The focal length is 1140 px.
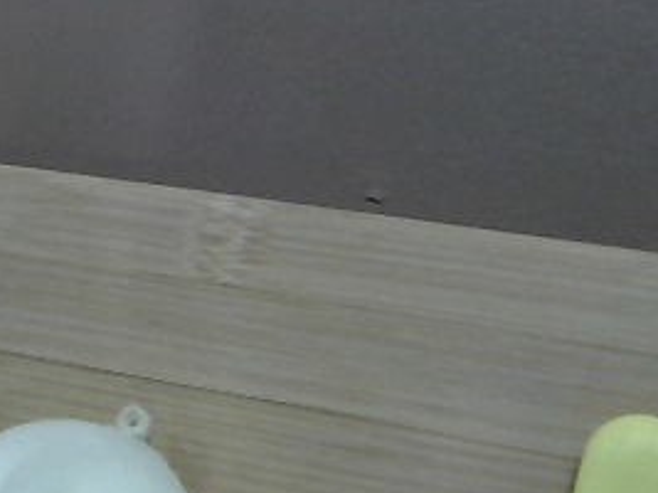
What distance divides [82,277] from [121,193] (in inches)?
0.80

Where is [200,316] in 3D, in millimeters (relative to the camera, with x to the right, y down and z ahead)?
(-27, 15, 245)

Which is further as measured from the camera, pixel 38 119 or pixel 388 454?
pixel 38 119

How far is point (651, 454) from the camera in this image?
8.92 inches

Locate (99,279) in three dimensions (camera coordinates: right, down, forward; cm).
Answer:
(-5.0, 0.7, 24.7)

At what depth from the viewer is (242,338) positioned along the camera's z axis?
243mm

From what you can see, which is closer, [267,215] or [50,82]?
[267,215]

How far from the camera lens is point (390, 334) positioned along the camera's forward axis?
0.240 m

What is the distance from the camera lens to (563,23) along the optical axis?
0.838 ft

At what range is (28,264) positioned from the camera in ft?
0.819

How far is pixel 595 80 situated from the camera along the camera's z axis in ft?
0.833

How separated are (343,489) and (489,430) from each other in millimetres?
32

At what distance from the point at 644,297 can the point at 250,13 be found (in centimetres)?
10.6

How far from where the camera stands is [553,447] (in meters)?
0.235

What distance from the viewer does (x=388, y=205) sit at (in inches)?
10.17

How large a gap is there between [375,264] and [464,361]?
1.03 inches

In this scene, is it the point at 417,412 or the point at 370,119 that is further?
the point at 370,119

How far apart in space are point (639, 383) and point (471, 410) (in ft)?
0.106

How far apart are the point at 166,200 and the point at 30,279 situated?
0.116 feet

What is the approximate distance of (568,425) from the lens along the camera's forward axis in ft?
0.770

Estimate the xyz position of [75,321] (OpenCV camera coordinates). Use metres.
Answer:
(-0.056, 0.017, 0.248)
